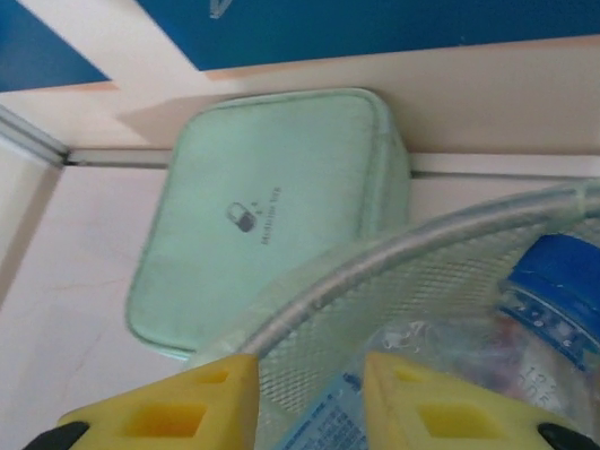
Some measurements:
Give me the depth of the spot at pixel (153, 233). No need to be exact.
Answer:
0.44 m.
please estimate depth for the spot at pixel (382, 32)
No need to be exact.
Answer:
0.33 m.
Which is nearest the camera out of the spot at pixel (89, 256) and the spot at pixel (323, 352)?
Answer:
The spot at pixel (323, 352).
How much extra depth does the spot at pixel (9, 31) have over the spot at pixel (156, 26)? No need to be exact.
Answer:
0.06 m.
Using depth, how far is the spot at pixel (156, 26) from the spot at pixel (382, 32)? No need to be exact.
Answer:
0.20 m.
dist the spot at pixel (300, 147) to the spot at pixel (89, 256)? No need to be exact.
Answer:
0.36 m.
